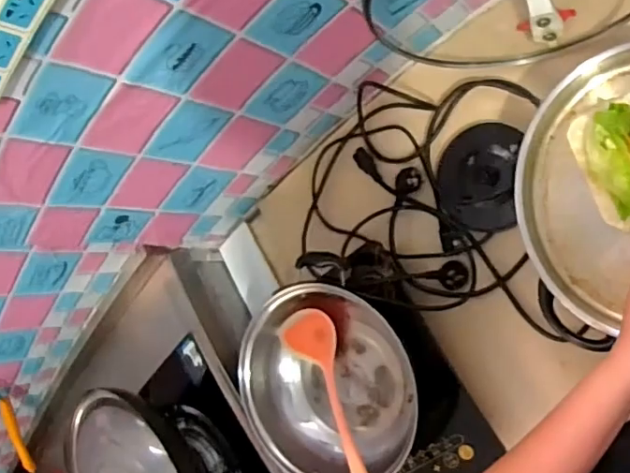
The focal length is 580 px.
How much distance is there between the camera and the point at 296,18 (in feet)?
2.087

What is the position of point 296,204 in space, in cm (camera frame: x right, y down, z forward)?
(-3.3, -5.1, 95.3)

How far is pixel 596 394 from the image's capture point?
15.25 inches

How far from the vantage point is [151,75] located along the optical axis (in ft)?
1.951

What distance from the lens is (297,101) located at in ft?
2.576

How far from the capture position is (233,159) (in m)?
0.824

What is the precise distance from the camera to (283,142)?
0.866 meters

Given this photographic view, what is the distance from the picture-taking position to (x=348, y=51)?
2.351 feet

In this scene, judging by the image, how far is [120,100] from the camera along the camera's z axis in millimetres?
607

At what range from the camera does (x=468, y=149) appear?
780 millimetres
